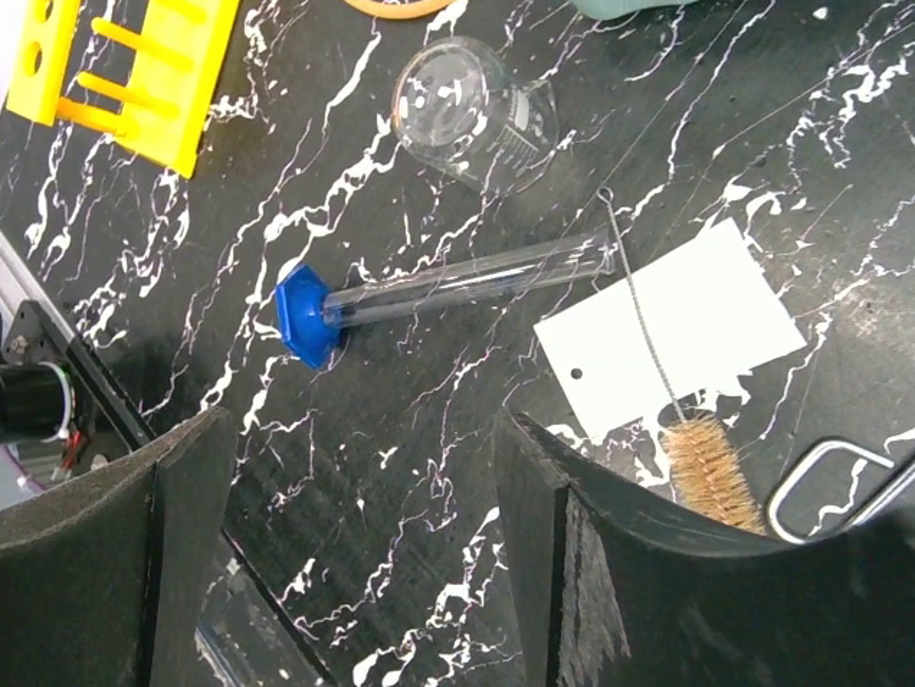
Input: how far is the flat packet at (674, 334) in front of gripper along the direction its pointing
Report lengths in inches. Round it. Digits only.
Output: 4
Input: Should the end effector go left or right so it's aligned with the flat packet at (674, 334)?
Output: right
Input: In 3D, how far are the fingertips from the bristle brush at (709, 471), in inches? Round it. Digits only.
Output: 7
